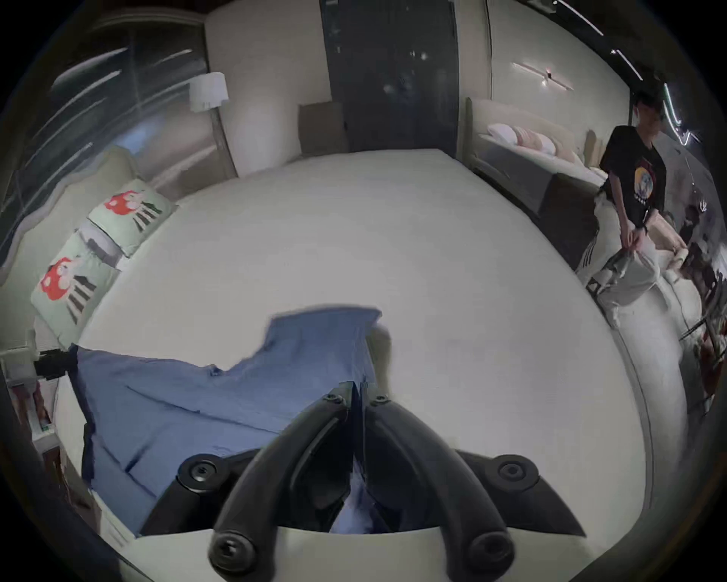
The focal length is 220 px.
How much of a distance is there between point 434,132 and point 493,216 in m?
2.415

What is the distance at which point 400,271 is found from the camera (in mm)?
333

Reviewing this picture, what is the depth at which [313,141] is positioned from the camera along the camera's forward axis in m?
1.408

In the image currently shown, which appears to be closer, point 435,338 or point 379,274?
point 435,338

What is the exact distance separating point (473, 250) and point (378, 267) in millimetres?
182

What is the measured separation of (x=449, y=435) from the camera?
0.574ft

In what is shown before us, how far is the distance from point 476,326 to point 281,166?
1132 mm

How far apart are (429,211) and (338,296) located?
306 millimetres

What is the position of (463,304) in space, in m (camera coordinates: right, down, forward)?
(0.140, 0.018, 0.281)

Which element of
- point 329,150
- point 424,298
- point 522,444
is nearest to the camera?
point 522,444

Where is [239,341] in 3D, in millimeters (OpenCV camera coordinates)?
(-175, 70, 267)

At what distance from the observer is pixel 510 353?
0.224 meters

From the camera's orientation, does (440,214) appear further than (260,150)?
No

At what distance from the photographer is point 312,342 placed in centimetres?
23.3

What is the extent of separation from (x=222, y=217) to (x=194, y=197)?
2.239 ft

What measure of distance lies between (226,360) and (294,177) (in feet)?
2.409

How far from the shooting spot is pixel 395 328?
10.49 inches

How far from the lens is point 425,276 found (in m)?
0.322

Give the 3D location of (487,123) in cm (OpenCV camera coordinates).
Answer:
(140.5, -190.9, 167.4)

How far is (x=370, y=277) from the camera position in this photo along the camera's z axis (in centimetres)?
33.0

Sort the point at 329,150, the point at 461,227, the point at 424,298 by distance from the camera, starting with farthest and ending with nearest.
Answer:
the point at 329,150 > the point at 461,227 > the point at 424,298

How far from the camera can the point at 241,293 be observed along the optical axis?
329 mm

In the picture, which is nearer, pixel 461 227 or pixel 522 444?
pixel 522 444
